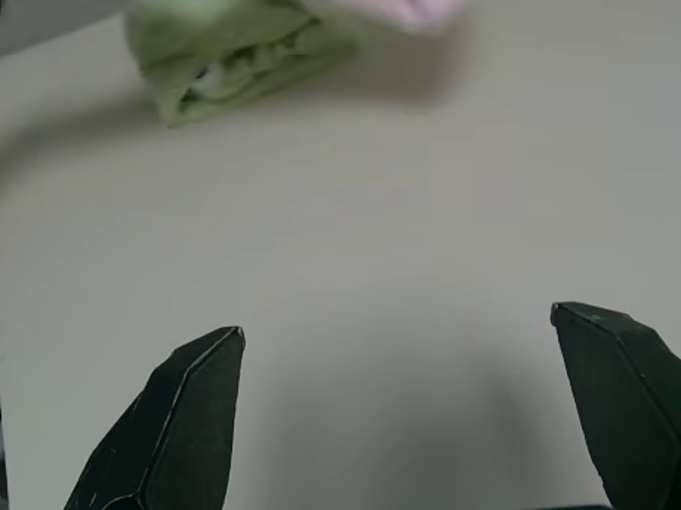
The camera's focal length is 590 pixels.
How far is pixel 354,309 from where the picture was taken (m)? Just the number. 0.227
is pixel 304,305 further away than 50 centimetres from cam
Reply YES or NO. NO
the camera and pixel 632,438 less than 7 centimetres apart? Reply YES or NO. NO
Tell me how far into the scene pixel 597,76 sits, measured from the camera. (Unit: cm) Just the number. 34.9
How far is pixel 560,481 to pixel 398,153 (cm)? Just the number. 18.3
